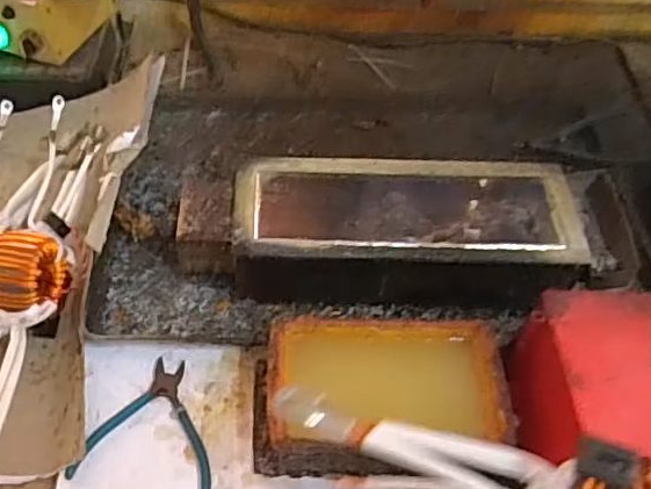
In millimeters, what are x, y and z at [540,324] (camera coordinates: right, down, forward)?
(179, 71, 585)

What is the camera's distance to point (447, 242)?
26.47 inches

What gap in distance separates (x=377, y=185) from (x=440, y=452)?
380mm

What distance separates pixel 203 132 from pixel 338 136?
17.5 cm

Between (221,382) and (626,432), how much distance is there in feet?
1.143

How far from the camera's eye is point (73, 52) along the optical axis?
913mm

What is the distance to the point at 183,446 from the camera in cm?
58.2

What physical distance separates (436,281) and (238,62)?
1.658ft

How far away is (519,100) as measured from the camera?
3.290ft

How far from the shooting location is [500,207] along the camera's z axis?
0.719m

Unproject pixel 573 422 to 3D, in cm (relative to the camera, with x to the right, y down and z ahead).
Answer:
(18.8, 13.8, 52.0)

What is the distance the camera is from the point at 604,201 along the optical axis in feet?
2.477

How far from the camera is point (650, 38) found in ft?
3.862

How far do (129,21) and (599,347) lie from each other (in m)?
0.840

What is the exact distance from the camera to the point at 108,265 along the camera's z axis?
721mm

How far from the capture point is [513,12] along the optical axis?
113.7 cm

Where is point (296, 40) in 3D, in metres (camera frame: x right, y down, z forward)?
(-0.051, -0.303, 1.090)
